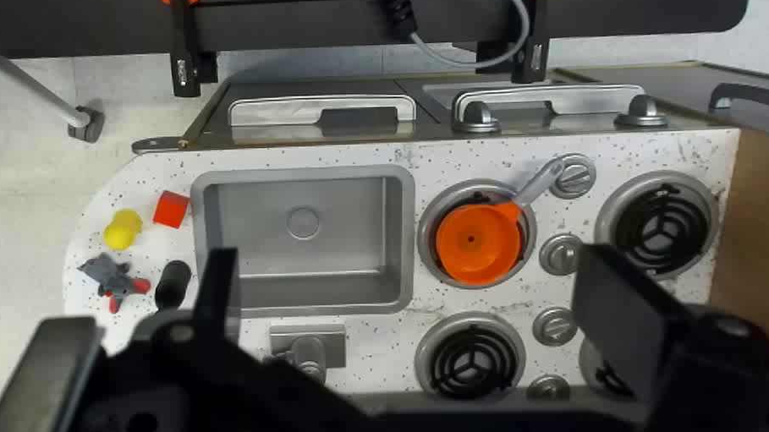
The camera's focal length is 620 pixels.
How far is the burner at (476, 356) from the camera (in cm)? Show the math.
Real size ≈ 12.9 cm
Endpoints: (416, 356), (523, 356)
Size in the image = 523 - 416 = 107 px
Depth = focal length * real size / size in the image = 620 * 12.9 / 107 = 74.7 cm
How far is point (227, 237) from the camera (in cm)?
79.5
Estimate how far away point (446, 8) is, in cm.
48.3
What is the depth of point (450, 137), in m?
0.71
